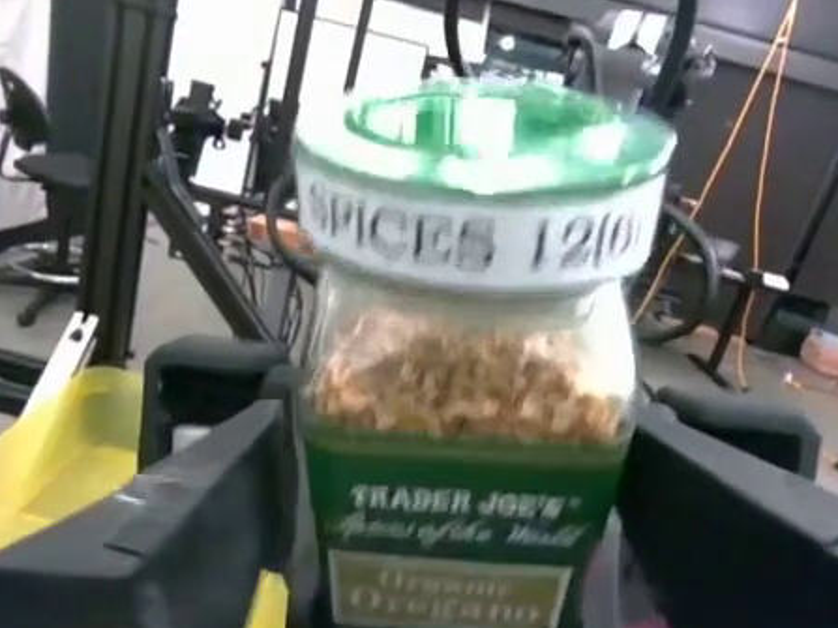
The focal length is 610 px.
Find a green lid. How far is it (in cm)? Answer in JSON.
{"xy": [463, 137], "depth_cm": 7.8}
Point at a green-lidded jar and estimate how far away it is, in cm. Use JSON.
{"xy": [480, 184], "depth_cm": 6.5}
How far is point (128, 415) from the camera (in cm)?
48.9
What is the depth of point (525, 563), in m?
0.090
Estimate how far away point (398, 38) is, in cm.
381.1
